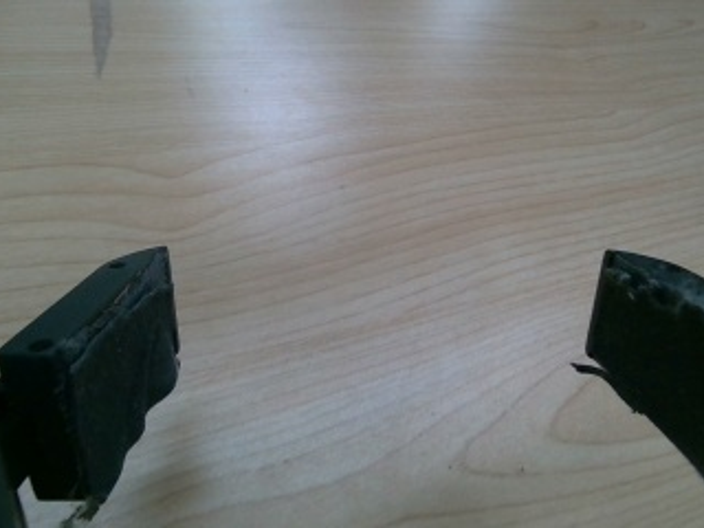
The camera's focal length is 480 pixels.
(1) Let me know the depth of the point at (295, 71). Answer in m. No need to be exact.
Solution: 0.22 meters
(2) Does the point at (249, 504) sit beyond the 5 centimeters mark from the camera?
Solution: Yes
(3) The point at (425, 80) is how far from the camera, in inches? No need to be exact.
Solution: 9 inches
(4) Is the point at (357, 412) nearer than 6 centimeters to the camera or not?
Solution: No
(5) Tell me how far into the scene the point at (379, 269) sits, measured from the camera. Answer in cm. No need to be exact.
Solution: 15 centimeters
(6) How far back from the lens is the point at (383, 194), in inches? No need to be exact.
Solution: 7 inches
